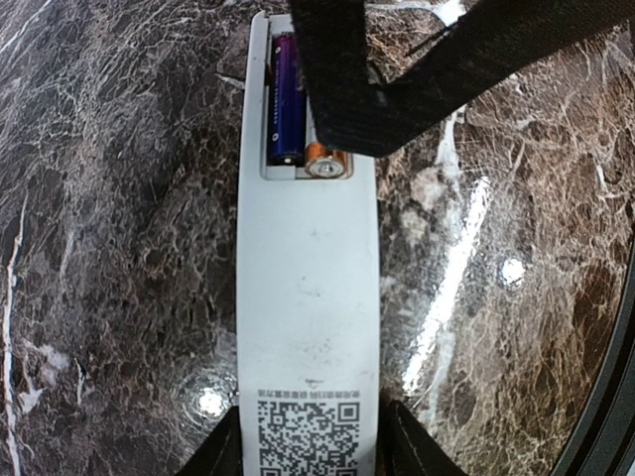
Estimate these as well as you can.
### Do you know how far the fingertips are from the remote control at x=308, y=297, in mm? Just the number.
42

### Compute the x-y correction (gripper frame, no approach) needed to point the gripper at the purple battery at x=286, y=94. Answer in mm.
9 left, then 88 up

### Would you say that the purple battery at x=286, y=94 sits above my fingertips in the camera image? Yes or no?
yes

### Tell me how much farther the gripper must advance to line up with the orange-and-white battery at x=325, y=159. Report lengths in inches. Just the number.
0.7

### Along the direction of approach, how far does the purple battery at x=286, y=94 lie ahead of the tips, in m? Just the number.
0.033

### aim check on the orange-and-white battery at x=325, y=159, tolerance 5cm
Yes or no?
no

